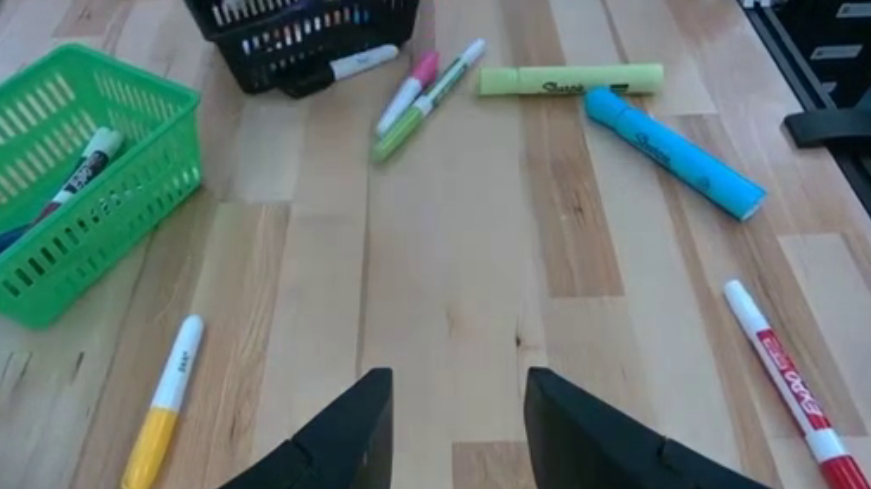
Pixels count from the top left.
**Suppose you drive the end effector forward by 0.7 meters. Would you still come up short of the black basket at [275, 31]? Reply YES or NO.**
NO

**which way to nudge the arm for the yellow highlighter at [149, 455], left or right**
Hmm, left.

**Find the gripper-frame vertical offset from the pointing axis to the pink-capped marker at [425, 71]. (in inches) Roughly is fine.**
For the arm to point straight at the pink-capped marker at [425, 71], its up/down shift in the tool frame is 3 inches up.

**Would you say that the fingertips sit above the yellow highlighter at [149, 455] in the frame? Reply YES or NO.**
YES.

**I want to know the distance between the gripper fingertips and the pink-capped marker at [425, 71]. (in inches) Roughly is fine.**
It's 12 inches.

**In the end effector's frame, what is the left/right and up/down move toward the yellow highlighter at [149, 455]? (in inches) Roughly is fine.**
Move the gripper 5 inches left and 3 inches down.

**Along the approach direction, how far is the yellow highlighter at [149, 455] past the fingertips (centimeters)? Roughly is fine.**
Approx. 10 centimeters.

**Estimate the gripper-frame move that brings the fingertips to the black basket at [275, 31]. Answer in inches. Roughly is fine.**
Measured from the fingertips in the end effector's frame, the black basket at [275, 31] lies 4 inches left, 4 inches up and 11 inches forward.

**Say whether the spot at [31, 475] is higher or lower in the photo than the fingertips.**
In the photo, the spot at [31, 475] appears lower than the fingertips.

